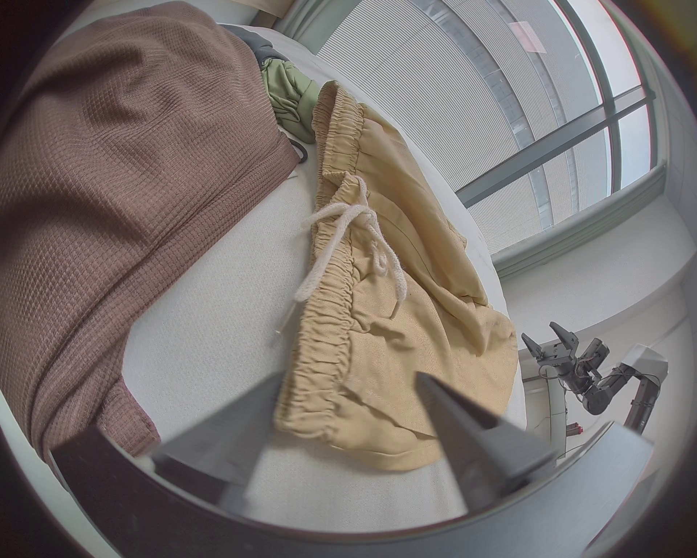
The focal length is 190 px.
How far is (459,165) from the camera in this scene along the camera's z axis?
3.254 ft

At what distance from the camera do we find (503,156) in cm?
84.3

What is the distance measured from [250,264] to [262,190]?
50 millimetres

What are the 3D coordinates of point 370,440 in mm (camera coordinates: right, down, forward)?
(14, 94, 89)

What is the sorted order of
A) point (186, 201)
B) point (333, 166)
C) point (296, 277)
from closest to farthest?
point (186, 201) < point (296, 277) < point (333, 166)

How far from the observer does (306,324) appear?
9.1 centimetres

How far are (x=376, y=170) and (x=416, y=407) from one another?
0.651 ft

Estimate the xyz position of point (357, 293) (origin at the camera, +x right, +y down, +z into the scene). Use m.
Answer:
(0.007, 0.009, 0.121)

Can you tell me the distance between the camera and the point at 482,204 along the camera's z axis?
3.754 ft

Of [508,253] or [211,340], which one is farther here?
[508,253]

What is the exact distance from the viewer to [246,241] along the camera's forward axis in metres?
0.10

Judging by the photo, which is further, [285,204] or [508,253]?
[508,253]

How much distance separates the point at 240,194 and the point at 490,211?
164.5cm

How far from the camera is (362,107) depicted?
0.462ft

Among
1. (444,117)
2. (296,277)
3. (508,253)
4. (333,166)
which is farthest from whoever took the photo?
(508,253)

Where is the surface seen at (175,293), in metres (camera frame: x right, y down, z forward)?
(-0.078, 0.006, 0.067)

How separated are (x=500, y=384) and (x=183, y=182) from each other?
0.49 meters

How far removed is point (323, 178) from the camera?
0.15m

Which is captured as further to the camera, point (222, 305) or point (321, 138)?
point (321, 138)

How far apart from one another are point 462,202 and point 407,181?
1344mm

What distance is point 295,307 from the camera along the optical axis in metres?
0.11

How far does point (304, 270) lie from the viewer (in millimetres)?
120

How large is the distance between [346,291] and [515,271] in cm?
224.5
